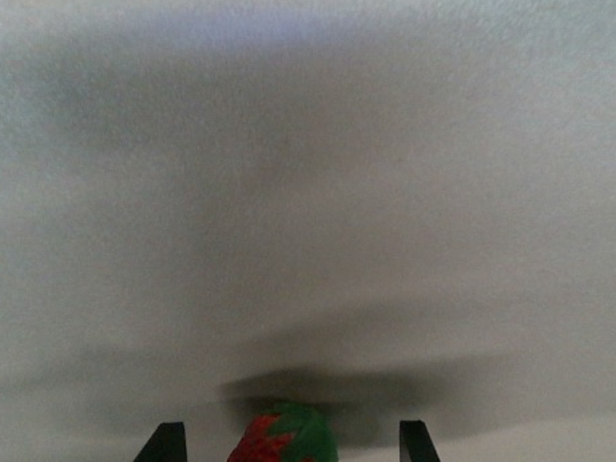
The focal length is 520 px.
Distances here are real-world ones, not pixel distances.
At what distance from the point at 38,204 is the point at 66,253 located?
0.049 feet

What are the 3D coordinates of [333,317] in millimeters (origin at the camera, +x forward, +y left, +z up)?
(148, -7, -25)

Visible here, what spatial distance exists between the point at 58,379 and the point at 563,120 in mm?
165

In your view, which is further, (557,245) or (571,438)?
(571,438)

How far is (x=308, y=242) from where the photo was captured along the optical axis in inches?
5.50

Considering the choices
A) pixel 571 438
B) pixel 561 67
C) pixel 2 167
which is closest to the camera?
pixel 561 67

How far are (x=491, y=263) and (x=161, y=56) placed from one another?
3.89 inches

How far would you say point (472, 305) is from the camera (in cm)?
14.3

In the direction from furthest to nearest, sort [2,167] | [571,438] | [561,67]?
[571,438] → [2,167] → [561,67]

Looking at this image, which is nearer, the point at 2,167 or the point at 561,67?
the point at 561,67

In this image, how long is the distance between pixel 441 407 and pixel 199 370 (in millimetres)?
76

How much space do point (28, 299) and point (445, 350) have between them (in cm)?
12.4

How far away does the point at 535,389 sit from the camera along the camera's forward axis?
15.3 cm

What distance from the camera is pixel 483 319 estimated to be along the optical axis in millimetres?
145

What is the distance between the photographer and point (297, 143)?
13.0 cm

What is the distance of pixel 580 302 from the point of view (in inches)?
5.53

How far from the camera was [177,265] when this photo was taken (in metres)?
0.146

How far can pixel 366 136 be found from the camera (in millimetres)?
128

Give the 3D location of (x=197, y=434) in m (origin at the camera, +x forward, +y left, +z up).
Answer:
(0.170, 0.037, -0.068)

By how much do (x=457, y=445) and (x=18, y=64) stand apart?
0.543ft

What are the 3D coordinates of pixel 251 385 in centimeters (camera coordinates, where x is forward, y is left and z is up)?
(16.0, 1.7, -4.8)

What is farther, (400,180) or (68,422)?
(68,422)

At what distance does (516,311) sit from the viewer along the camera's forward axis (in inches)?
5.64
